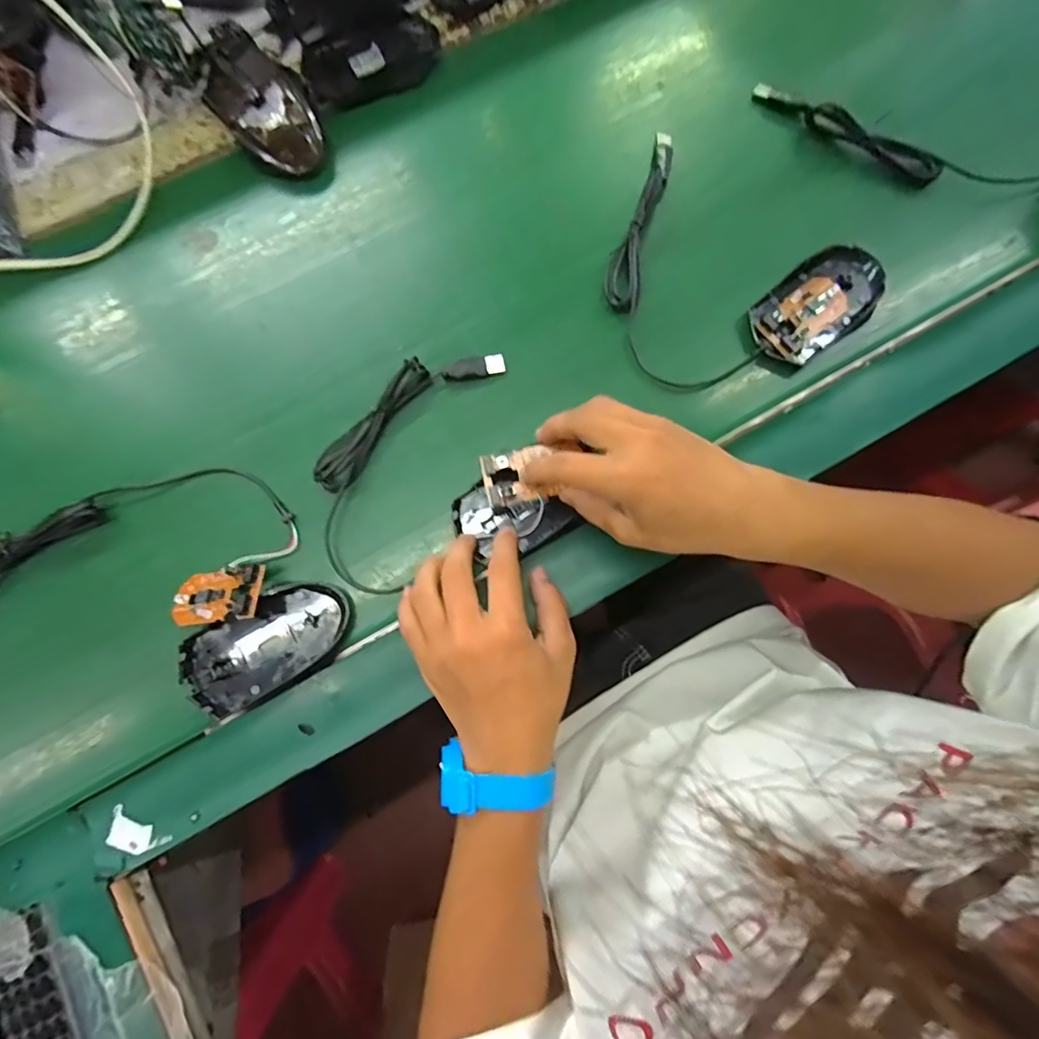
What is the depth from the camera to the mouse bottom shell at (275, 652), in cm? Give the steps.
Opposite edges: (189, 692), (349, 600)
Physical size across the view ≈ 12.3 cm
Size in the image = sqrt((349 - 189)^2 + (692 - 600)^2) = 185 px
Focal length ≈ 530 px
Distance = focal length * physical size / size in the image = 530 * 12.3 / 185 = 35.2 cm
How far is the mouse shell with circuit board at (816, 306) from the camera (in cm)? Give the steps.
Opposite edges: (757, 347), (878, 260)
Physical size across the view ≈ 11.2 cm
Size in the image = sqrt((878 - 757)^2 + (347 - 260)^2) = 149 px
Distance = focal length * physical size / size in the image = 530 * 11.2 / 149 = 39.8 cm
